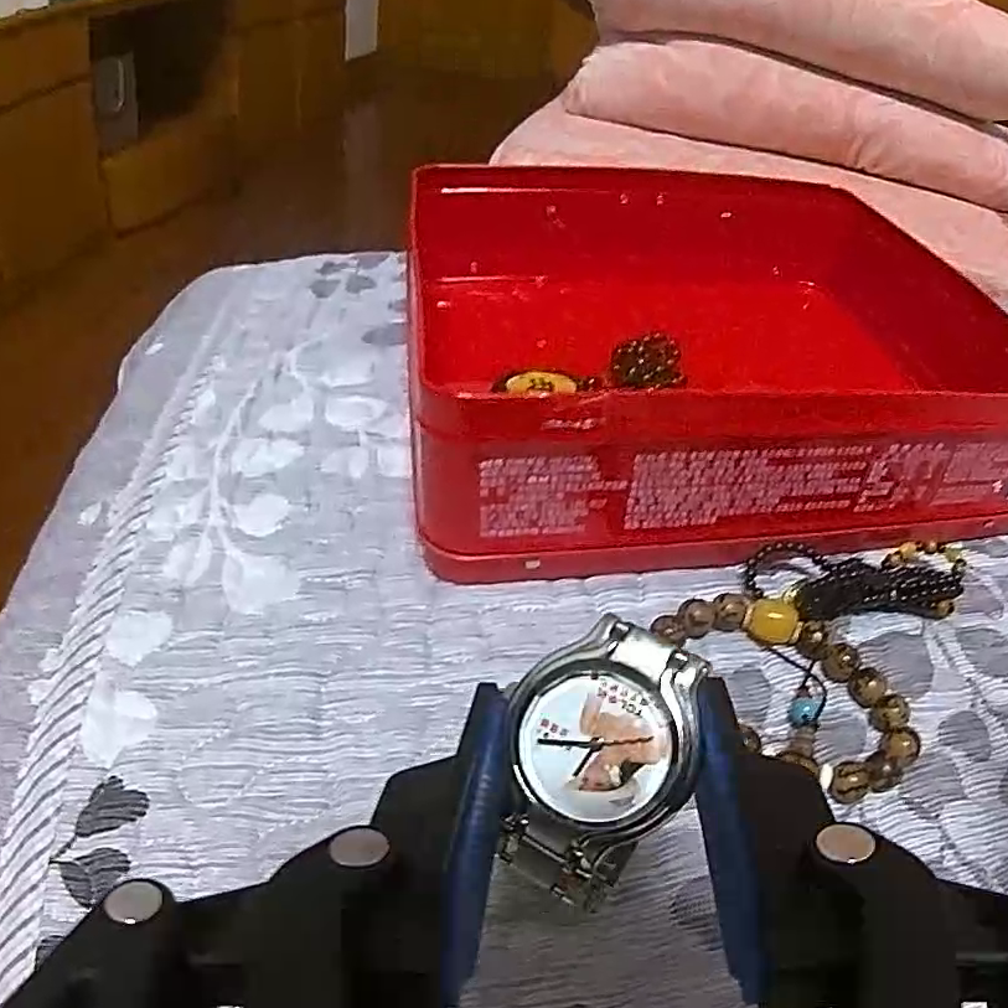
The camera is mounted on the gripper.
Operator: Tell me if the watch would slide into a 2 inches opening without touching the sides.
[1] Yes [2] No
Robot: [1] Yes
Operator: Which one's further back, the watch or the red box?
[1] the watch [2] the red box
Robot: [2] the red box
